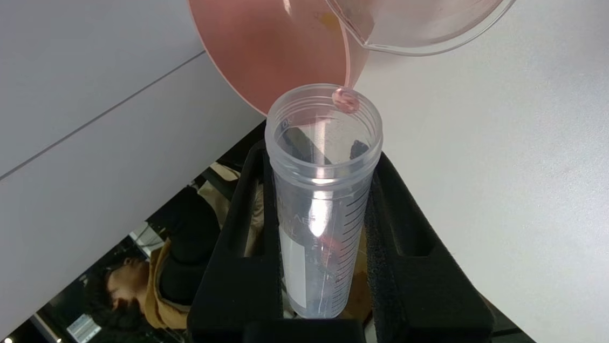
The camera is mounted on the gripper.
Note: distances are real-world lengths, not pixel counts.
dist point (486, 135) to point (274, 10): 196 mm
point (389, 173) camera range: 106 mm
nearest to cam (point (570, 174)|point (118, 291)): point (570, 174)
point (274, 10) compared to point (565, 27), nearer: point (565, 27)
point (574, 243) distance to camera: 277 mm
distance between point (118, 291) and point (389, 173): 1196 mm
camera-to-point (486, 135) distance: 264 mm
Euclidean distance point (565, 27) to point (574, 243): 172 mm
